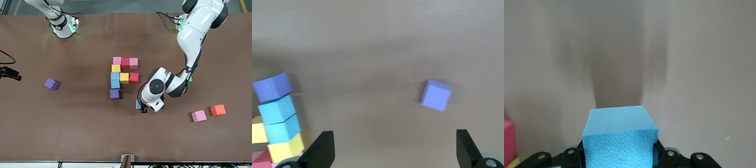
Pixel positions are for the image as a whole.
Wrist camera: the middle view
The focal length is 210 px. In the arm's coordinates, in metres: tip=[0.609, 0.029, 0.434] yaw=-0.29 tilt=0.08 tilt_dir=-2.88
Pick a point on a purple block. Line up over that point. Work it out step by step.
Purple block: pixel (436, 94)
Spot straight below the gripper: (414, 54)
Gap right in the picture ≈ 0.059 m
Gap up in the picture ≈ -0.100 m
Picture right, in the arm's axes = (cos(yaw), sin(yaw)) = (cos(-0.29), sin(-0.29)) = (0.958, -0.286)
Picture up, in the arm's axes = (-sin(yaw), cos(yaw)) = (0.286, 0.958)
Move = gap right × picture right + gap up × picture up = 0.059 × (0.958, -0.286) + (-0.100) × (0.286, 0.958) = (0.028, -0.113) m
Goal = tip + move = (0.609, 0.029) + (0.028, -0.113) = (0.637, -0.084) m
Length of the move = √(0.028² + (-0.113)²) = 0.116 m
Lined up already (within 0.02 m)? 0.116 ≥ 0.02, so no
